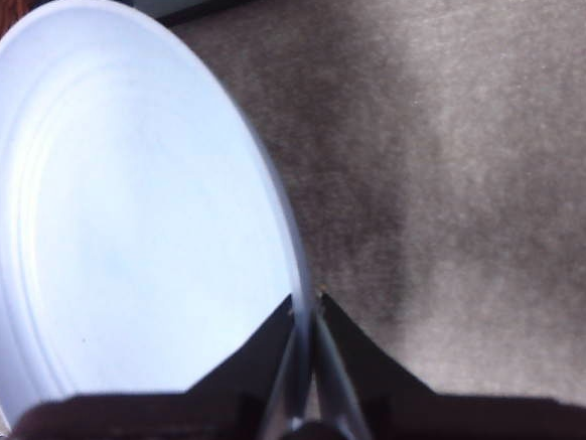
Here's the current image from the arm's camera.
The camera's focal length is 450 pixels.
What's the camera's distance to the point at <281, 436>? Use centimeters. The depth of the point at <281, 436> is 8.4 cm.
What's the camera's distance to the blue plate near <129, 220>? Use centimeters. The depth of the blue plate near <129, 220> is 18.9 cm.
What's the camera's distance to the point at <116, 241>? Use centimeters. The depth of the point at <116, 241> is 19.5 cm.
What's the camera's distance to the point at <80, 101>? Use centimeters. The depth of the point at <80, 101> is 18.6 cm.
